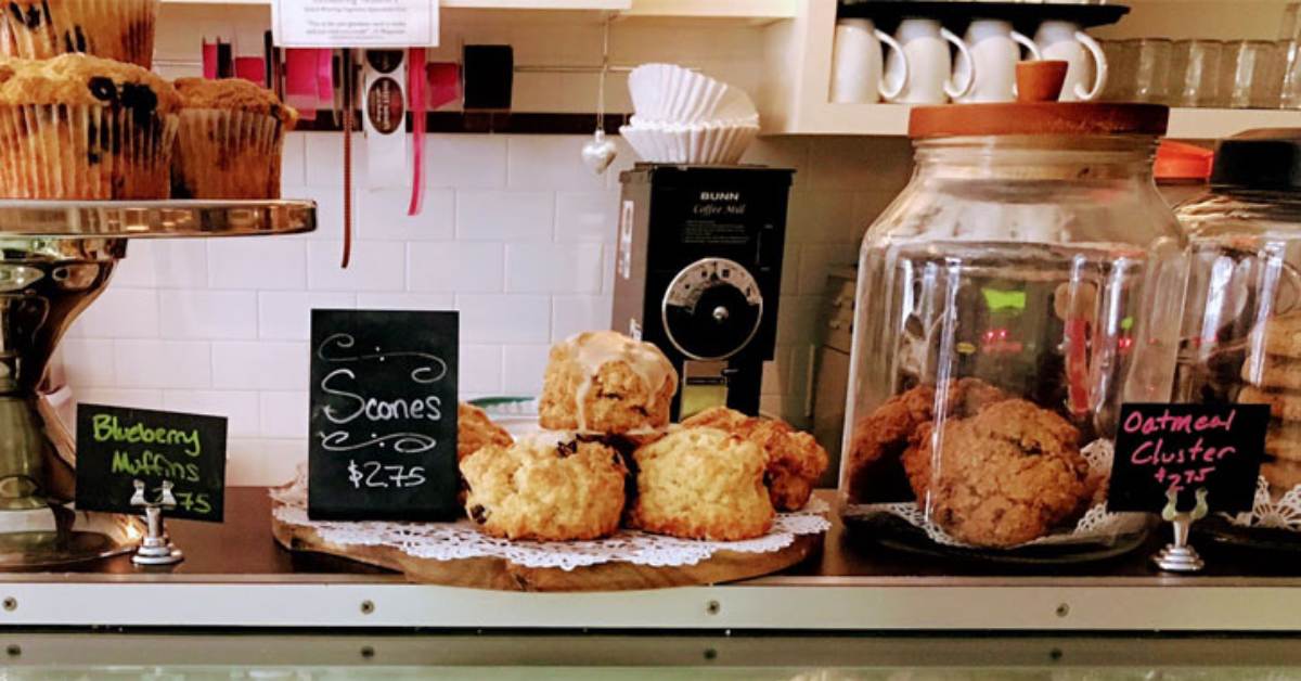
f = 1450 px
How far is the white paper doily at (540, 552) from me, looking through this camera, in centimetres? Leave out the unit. 83.4
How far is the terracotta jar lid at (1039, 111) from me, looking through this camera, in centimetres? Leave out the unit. 82.3
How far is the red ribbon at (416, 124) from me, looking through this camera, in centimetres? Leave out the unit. 165.4
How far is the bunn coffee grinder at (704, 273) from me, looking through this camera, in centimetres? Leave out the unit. 149.0
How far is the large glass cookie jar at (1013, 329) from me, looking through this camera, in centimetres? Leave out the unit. 93.8
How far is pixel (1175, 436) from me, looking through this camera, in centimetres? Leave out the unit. 88.4
